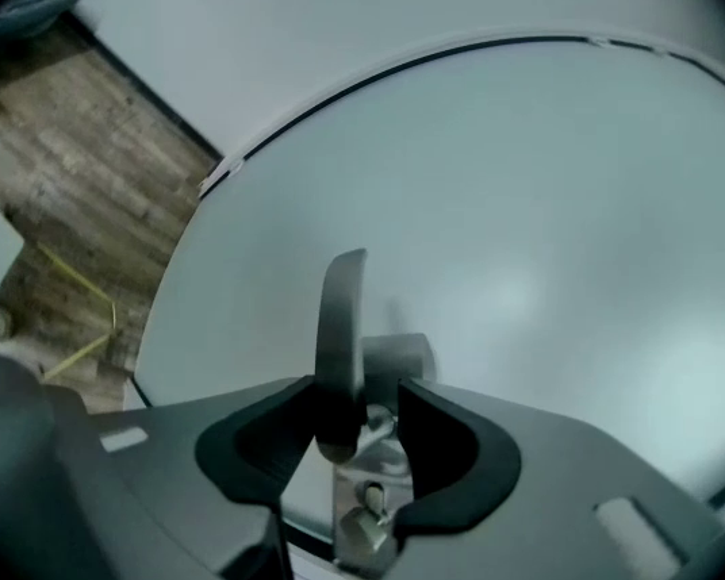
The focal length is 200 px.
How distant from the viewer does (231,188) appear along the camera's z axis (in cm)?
57.6

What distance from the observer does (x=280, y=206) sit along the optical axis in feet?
1.161

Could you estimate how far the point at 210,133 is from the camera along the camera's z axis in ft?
2.264

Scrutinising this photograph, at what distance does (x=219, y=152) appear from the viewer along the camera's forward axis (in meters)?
0.780

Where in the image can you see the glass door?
(548, 223)

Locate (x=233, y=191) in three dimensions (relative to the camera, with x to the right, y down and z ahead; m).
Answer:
(-0.420, -0.320, 0.558)

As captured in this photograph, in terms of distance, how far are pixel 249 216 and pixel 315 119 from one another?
362mm

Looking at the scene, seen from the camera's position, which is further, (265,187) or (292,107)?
(292,107)

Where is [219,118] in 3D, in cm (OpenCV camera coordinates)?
(-62.3, -74.8, 61.4)

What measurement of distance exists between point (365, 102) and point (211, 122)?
0.803m

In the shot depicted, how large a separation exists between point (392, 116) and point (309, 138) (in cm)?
23.7

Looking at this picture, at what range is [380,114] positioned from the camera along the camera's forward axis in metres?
0.330

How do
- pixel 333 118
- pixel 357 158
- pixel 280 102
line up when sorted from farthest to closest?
pixel 280 102 → pixel 333 118 → pixel 357 158

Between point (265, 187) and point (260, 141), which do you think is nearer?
point (265, 187)

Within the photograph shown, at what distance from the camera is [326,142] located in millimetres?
376

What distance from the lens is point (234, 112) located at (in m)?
0.591

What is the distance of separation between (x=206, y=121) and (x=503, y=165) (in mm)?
1177

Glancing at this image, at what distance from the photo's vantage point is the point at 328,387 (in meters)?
0.080

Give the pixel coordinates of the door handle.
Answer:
[340, 325]
